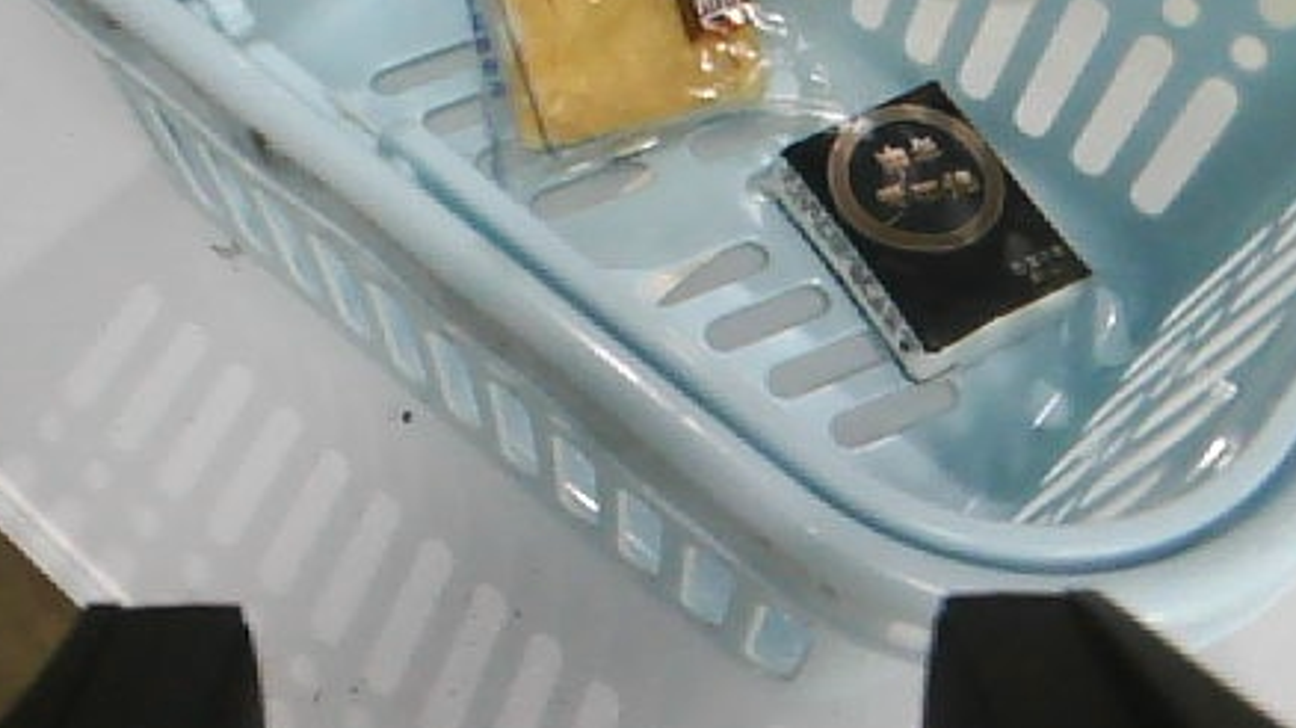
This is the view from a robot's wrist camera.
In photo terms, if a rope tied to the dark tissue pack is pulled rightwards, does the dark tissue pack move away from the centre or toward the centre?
away from the centre
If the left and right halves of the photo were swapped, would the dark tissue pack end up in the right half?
no
